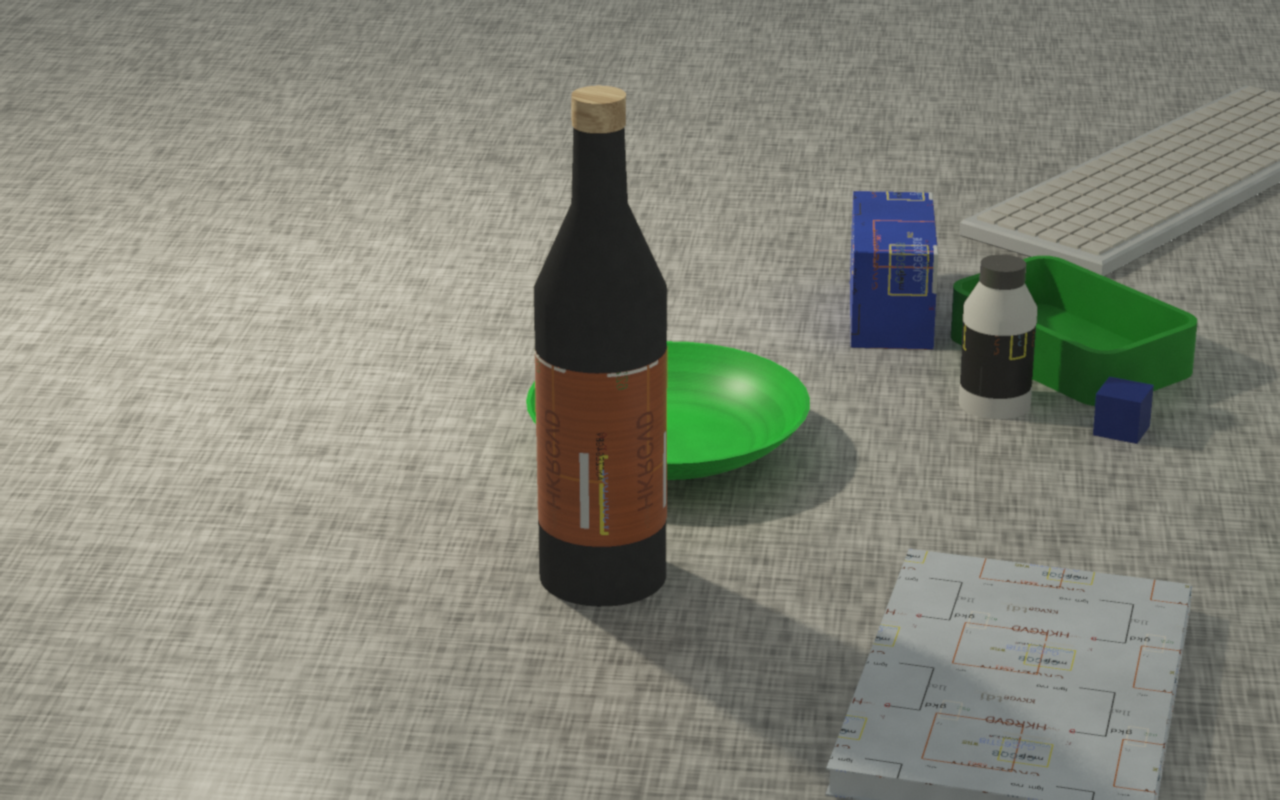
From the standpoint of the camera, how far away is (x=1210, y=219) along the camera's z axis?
2.103m

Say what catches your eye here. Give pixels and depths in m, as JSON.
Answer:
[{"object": "keyboard", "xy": [1144, 187], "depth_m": 2.121}, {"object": "bottle", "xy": [601, 380], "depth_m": 1.491}]

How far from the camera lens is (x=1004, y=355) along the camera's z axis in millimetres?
1759

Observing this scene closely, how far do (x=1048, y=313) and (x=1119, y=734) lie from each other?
0.585 metres

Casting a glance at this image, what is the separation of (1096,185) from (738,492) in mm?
582

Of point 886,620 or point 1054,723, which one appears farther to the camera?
point 886,620

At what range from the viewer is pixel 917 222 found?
1.900 metres

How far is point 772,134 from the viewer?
2284 mm

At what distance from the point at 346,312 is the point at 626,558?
1.557 feet

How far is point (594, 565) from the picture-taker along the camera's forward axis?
1543mm

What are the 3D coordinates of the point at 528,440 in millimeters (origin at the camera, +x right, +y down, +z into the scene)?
(-73, 27, 1752)

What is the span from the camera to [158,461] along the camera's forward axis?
172.5 centimetres

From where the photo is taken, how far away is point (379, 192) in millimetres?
2161

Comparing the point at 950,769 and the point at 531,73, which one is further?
the point at 531,73

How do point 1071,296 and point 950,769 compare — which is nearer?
point 950,769

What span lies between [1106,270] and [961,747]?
0.694m

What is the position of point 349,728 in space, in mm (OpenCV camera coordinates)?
(-157, 177, 1436)

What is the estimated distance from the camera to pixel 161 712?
145.1 centimetres
